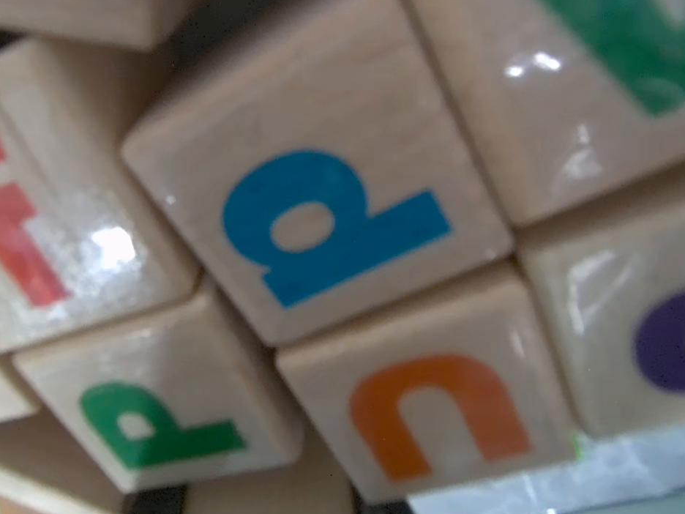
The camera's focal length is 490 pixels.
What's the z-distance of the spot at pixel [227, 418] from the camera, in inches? 2.6 inches.
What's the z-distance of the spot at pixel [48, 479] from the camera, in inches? 2.9 inches.
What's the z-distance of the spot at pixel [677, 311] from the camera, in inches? 2.3 inches.
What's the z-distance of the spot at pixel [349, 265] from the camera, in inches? 2.1 inches.
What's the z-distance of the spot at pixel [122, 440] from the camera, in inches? 2.7 inches.
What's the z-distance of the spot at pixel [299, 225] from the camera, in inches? 2.0 inches.
